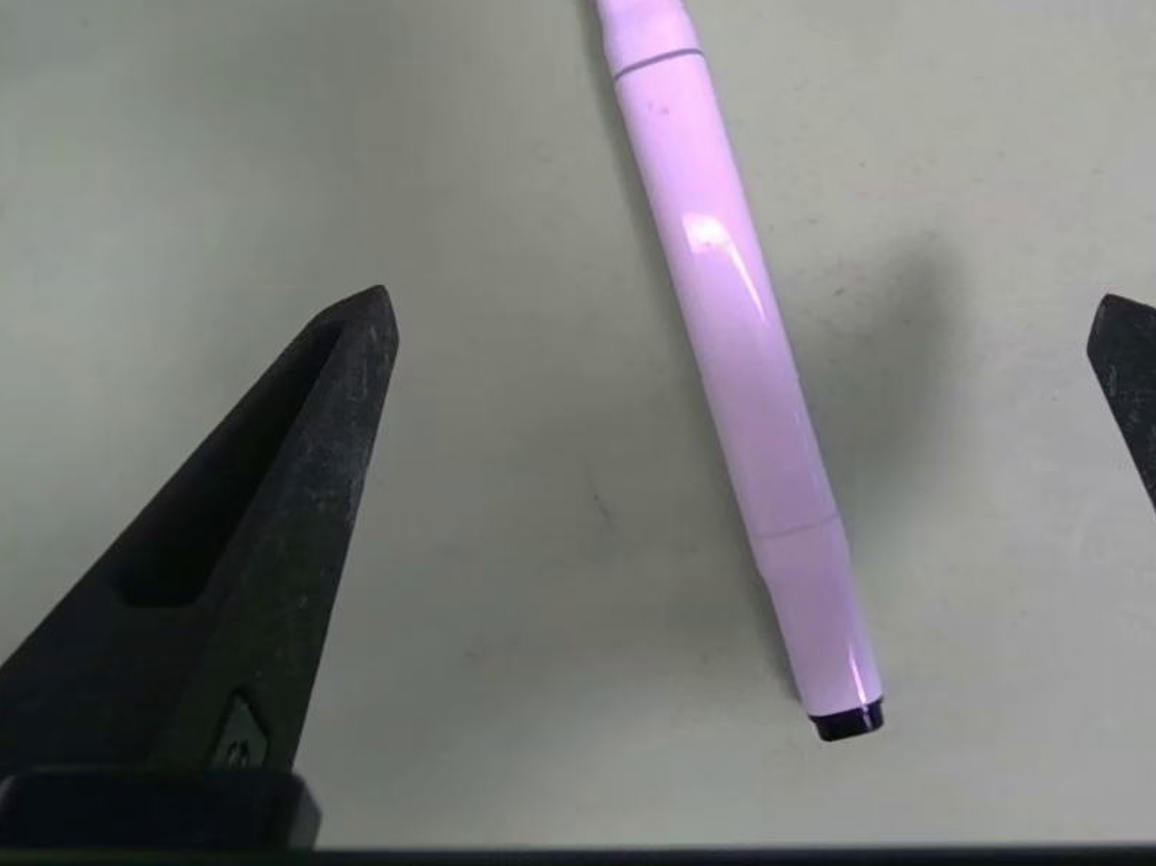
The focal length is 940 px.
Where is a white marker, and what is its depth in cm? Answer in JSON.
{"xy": [704, 255], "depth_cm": 15.8}
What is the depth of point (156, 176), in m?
0.177
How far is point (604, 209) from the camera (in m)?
0.170
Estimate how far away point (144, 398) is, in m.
0.177
